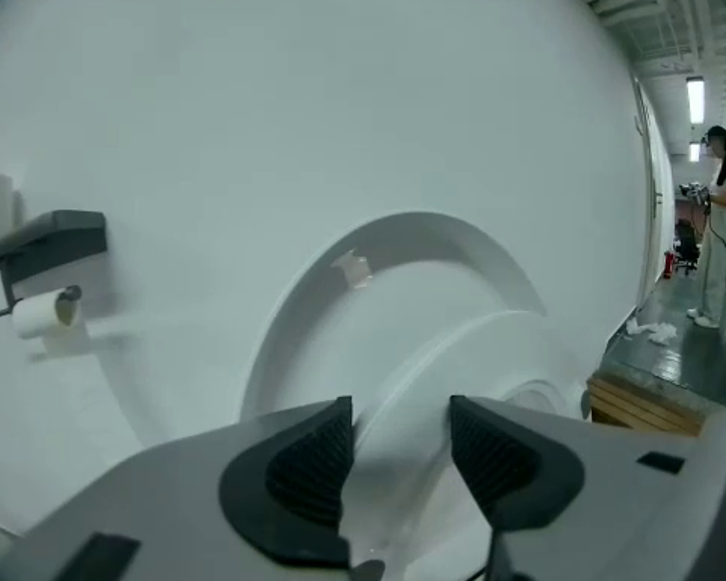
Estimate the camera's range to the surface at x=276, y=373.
6.2 in

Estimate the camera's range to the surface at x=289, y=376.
6.5 in

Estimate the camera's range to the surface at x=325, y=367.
7.0 in

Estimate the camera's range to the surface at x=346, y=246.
6.1 in

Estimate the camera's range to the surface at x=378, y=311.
7.7 in

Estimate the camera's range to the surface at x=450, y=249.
8.3 in

